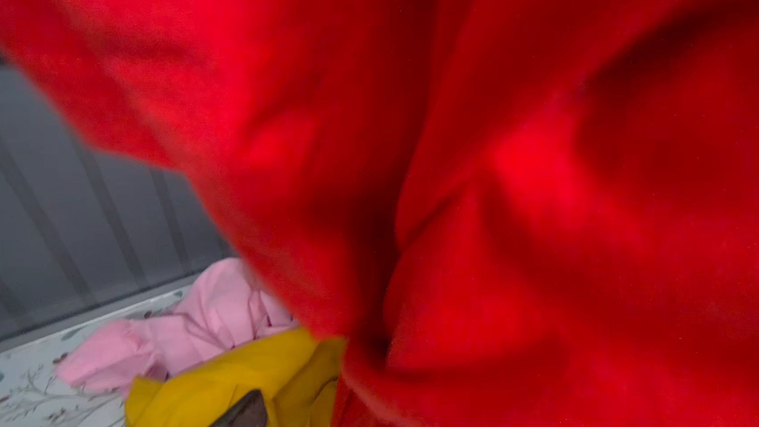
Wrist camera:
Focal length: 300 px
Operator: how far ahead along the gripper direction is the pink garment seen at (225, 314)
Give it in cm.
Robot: The pink garment seen at (225, 314) is 20.2 cm ahead.
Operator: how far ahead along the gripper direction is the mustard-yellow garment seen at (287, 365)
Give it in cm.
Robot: The mustard-yellow garment seen at (287, 365) is 15.7 cm ahead.
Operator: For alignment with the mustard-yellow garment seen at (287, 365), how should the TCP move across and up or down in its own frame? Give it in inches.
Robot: The alignment correction needed for the mustard-yellow garment seen at (287, 365) in the gripper's frame is 4.9 in left and 6.3 in down.
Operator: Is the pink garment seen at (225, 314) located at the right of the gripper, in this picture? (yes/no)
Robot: no
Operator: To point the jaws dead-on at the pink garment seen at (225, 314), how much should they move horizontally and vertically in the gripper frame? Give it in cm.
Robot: The alignment correction needed for the pink garment seen at (225, 314) in the tool frame is 20.6 cm left and 13.5 cm down.
